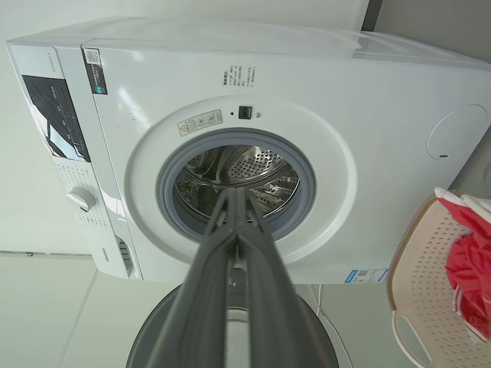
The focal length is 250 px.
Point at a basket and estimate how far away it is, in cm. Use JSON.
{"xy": [420, 293], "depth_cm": 52.8}
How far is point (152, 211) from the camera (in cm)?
57.2
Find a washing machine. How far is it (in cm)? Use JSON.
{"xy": [334, 119], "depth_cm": 42.3}
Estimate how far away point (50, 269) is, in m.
1.37
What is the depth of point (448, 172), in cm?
50.3
